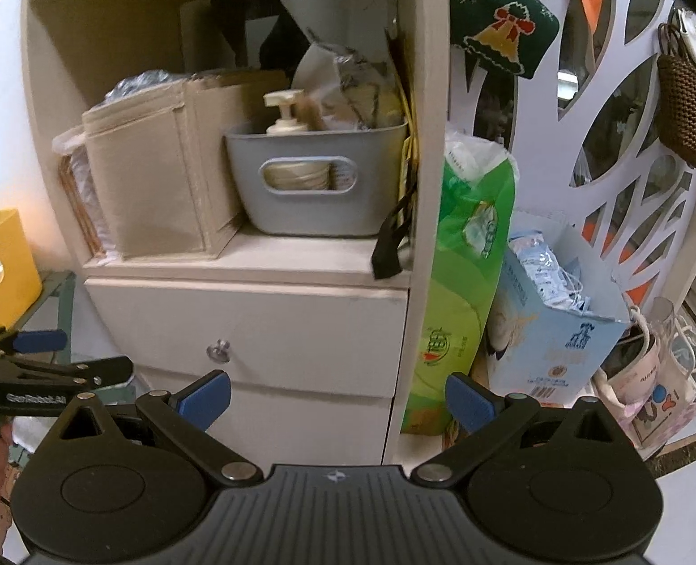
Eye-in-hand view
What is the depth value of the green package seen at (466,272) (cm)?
36.0 centimeters
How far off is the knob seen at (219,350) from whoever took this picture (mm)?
325 millimeters
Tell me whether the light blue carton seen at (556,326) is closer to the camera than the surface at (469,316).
Yes
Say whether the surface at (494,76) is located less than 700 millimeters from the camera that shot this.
Yes
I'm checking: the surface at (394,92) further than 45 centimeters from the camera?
No
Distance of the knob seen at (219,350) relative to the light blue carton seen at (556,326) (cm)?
38.3 centimeters
